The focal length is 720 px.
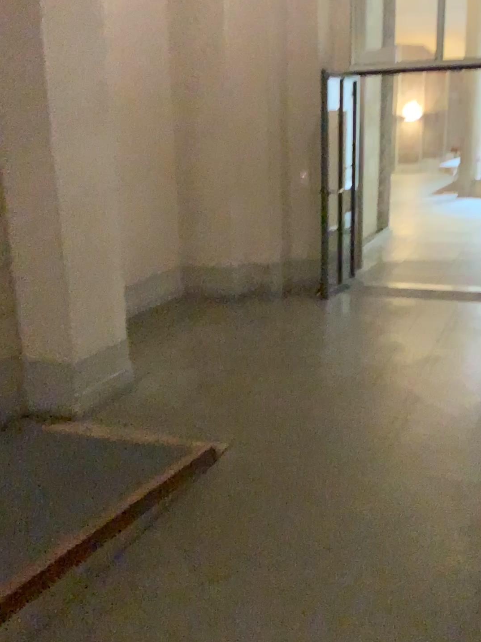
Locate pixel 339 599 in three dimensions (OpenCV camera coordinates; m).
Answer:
(0.34, 0.96, 2.46)

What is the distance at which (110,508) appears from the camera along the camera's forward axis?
2.84 m

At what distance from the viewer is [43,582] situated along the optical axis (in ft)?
7.72

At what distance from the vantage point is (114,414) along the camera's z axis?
418cm

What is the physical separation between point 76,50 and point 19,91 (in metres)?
0.37

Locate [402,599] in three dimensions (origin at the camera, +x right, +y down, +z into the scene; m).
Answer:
(0.56, 0.96, 2.45)

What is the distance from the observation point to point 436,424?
12.8 ft

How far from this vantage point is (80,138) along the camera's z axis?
392 cm

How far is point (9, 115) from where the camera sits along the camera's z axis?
12.4 feet

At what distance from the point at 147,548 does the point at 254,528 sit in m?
0.44

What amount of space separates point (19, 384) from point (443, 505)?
95.7 inches

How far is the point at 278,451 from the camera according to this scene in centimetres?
363

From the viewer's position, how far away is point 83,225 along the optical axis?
13.2 ft

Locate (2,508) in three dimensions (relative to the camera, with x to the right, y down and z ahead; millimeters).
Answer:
(-972, 768, 2976)

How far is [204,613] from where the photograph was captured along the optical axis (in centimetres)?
242

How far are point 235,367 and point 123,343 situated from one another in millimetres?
799
